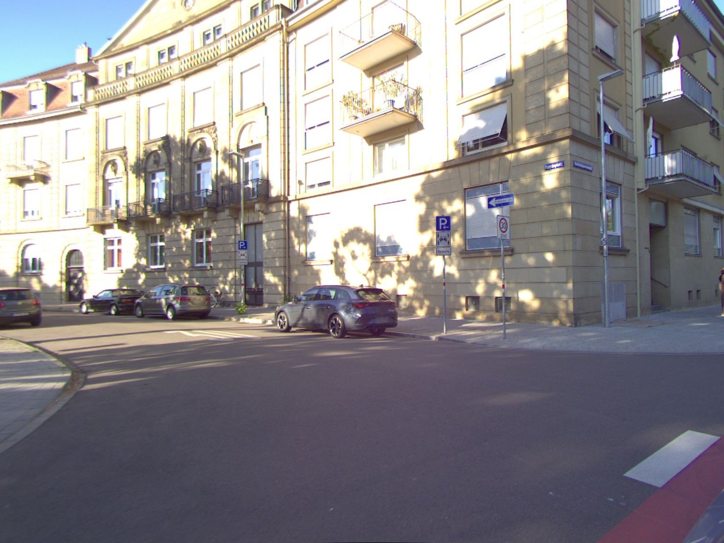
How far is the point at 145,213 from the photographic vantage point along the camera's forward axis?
93.7ft

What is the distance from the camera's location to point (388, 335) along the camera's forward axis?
498 inches

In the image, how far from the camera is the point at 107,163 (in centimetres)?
3225

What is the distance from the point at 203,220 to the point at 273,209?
6.02 m

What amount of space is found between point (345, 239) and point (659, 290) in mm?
13395

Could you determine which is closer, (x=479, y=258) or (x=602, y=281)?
(x=602, y=281)

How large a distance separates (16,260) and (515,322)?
39014mm

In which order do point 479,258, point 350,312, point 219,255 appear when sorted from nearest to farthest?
point 350,312 → point 479,258 → point 219,255

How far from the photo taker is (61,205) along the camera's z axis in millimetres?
34437

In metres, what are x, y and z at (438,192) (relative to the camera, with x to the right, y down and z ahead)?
(2.83, -2.83, 16.51)

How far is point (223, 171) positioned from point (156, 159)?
691 cm

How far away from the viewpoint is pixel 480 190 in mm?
15287

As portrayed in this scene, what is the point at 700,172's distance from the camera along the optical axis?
15935mm

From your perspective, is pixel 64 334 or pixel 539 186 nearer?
pixel 539 186

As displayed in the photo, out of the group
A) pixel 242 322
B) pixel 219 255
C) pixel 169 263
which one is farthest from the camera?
pixel 169 263

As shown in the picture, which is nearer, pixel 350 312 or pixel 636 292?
pixel 350 312

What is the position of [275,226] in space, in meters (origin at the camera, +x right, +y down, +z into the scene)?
(-4.36, -2.18, 22.98)

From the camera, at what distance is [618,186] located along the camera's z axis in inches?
590

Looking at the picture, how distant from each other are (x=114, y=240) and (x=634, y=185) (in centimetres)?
3148

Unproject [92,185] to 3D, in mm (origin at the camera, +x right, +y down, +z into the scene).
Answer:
(-19234, -5929, 32645)

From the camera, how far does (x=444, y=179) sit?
643 inches

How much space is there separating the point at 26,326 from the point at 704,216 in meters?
29.3

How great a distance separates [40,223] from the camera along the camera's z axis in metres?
35.3
